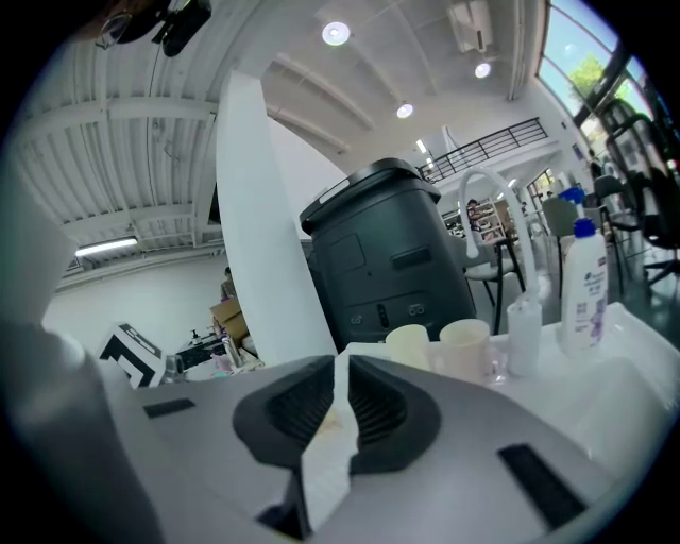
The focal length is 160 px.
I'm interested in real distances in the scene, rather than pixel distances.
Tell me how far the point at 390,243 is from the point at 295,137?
9.281 ft

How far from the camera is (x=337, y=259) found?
610 millimetres

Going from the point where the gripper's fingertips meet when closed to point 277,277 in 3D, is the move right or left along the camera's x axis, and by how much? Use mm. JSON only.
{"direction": "left", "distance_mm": 210}

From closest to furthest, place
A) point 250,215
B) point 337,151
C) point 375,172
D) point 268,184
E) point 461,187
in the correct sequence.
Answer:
point 461,187 → point 375,172 → point 250,215 → point 268,184 → point 337,151

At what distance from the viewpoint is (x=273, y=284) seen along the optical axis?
502 millimetres

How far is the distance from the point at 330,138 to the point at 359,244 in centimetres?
570.6

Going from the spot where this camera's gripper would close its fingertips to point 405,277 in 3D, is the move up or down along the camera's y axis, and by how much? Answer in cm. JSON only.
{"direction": "up", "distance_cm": 4.2}

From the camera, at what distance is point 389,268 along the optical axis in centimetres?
50.2

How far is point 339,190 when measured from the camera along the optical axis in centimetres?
48.5

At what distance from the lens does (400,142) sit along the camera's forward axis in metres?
4.10

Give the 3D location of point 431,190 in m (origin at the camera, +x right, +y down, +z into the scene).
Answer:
(0.318, -0.296, 0.486)

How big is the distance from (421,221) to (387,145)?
571.7 centimetres

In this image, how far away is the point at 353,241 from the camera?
55.9 cm

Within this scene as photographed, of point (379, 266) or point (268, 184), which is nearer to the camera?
point (379, 266)

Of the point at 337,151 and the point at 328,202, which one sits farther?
the point at 337,151

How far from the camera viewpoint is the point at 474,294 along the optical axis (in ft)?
4.42

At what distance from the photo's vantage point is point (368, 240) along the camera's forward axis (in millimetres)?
527

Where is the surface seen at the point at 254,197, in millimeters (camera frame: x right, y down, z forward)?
(-325, -286, 518)

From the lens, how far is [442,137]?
362.1 cm

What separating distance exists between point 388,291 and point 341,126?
597.3cm

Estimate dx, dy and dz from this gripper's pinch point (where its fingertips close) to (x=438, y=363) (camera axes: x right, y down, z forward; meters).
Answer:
(0.193, 0.120, 0.152)

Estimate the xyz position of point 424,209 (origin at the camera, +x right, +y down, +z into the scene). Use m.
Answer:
(0.259, -0.203, 0.453)

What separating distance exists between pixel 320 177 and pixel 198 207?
1875 millimetres

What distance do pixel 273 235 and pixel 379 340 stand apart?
0.54m

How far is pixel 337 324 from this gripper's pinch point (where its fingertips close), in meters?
0.58

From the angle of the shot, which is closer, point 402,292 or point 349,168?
point 402,292

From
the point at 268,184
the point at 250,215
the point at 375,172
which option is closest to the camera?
the point at 375,172
